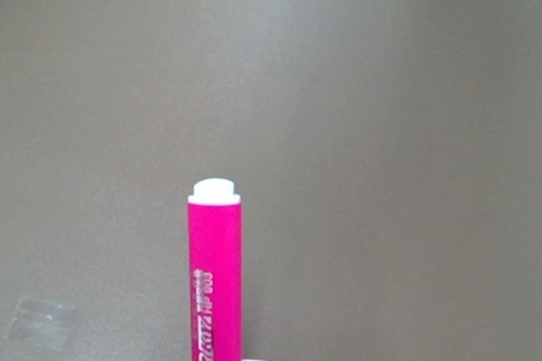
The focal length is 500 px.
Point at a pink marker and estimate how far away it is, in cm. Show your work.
Location: (213, 214)
Opposite edges: (192, 342), (241, 341)
Size in pixels = sqrt((241 - 192)^2 + (342 - 341)^2) = 49 px
Real size: about 1.4 cm
Depth = focal length * real size / size in pixels = 500 * 1.4 / 49 = 14.3 cm
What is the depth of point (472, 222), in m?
0.33
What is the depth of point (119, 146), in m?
0.32
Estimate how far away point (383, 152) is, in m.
0.35
